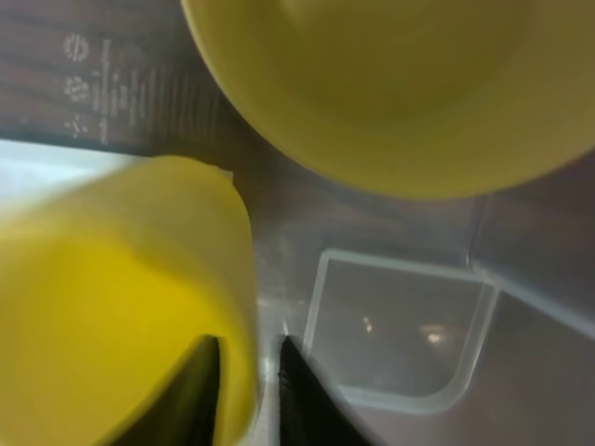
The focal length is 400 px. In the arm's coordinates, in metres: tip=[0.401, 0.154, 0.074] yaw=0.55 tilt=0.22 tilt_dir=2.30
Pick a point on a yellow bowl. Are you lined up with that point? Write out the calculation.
Yellow bowl: at (428, 98)
Going straight down, the gripper lands at: (252, 261)
Gap right in the picture ≈ 0.063 m
Gap up in the picture ≈ 0.067 m
Picture right, in the arm's axes = (cos(yaw), sin(yaw)) = (cos(0.55), sin(0.55)) = (0.853, 0.523)
Picture up, in the arm's axes = (-sin(yaw), cos(yaw)) = (-0.523, 0.853)
Move = gap right × picture right + gap up × picture up = 0.063 × (0.853, 0.523) + 0.067 × (-0.523, 0.853) = (0.019, 0.090) m
Goal = tip + move = (0.401, 0.154) + (0.019, 0.090) = (0.420, 0.244) m
Distance to move = √(0.019² + 0.090²) = 0.092 m
Lined up (within 0.02 m)? 0.092 ≥ 0.02, so no
